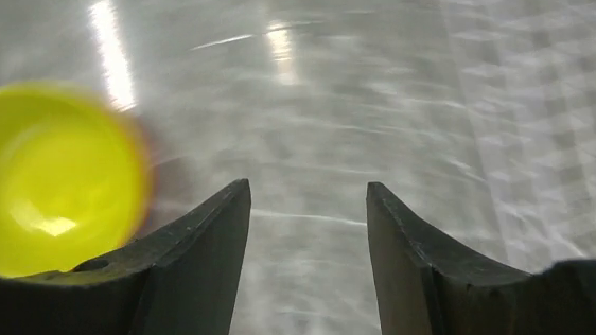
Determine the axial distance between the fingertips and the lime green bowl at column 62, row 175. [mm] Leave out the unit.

77

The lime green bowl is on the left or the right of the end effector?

left

